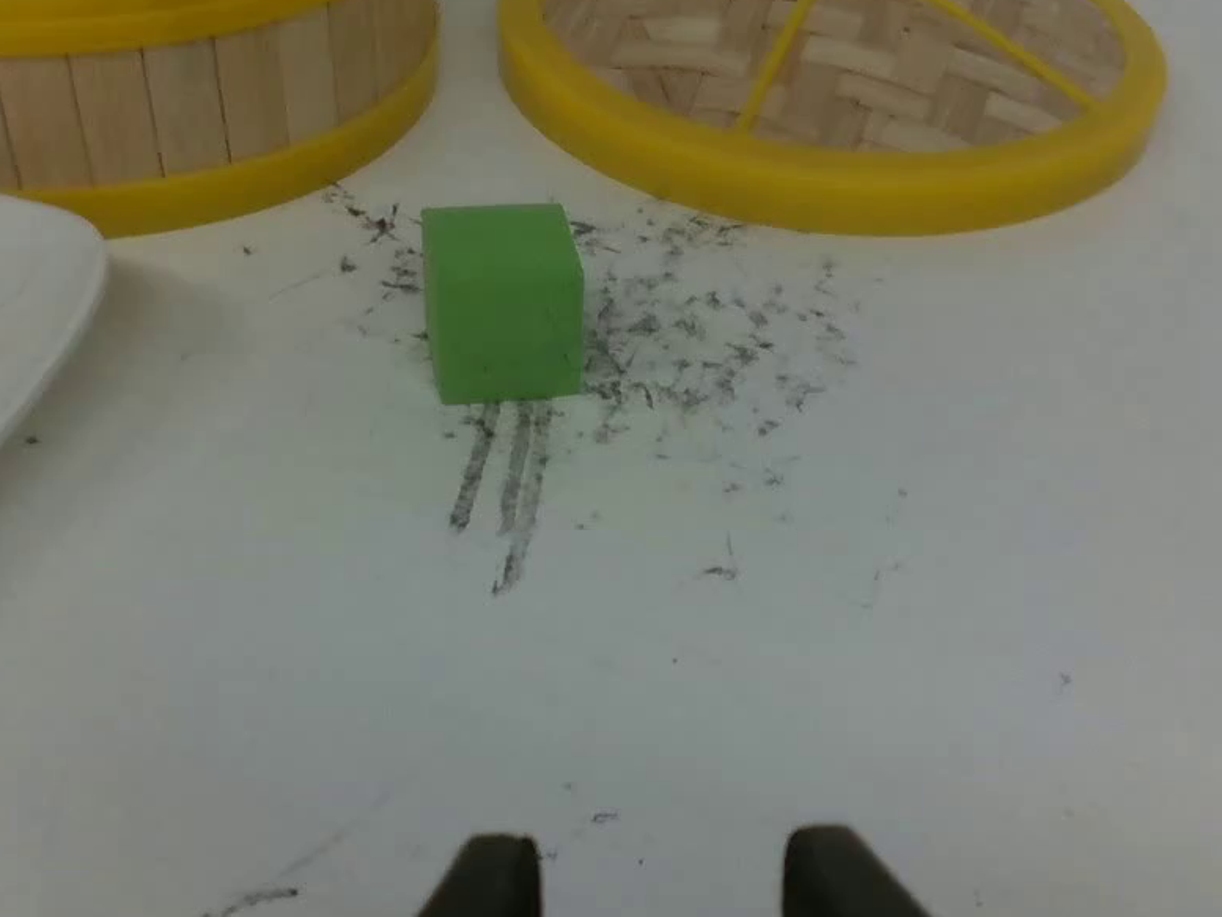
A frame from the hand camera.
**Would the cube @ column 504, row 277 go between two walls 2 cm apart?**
no

